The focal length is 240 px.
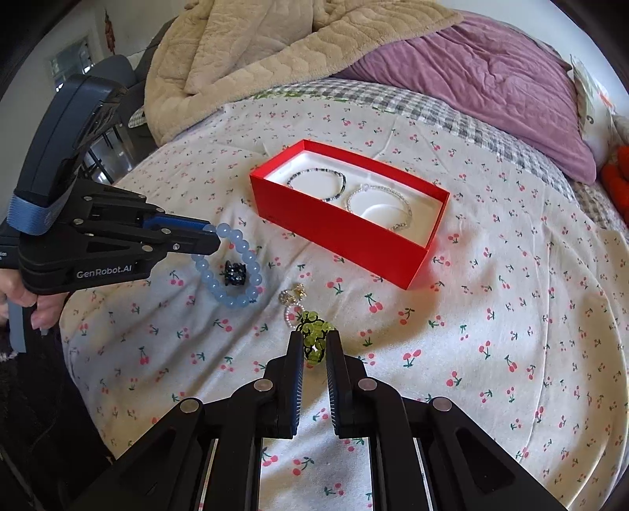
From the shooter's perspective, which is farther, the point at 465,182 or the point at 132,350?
the point at 465,182

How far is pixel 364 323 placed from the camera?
190 millimetres

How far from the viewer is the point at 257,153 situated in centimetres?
33.2

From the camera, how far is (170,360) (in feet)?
0.579

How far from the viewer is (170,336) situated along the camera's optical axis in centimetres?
18.8

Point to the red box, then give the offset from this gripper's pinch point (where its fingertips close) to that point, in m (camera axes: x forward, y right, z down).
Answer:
(354, 232), offset (0.066, 0.031, -0.073)

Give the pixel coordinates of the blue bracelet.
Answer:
(254, 268)

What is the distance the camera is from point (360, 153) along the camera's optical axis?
0.311m

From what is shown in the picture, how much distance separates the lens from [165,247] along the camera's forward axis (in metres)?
0.131

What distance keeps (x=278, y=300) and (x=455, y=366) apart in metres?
0.163

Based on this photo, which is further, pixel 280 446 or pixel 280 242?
pixel 280 242

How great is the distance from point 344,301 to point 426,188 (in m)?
0.140

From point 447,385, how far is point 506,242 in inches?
7.48

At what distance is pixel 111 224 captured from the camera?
0.101m

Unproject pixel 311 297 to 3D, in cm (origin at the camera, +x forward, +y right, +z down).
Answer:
(20.8, -0.3, 1.8)

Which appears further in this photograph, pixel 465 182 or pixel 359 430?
pixel 465 182

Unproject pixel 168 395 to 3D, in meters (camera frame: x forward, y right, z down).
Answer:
(0.158, -0.122, 0.099)

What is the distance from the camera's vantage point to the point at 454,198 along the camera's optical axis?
0.260 meters

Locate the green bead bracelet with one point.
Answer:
(315,326)

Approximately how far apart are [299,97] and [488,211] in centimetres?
39.7
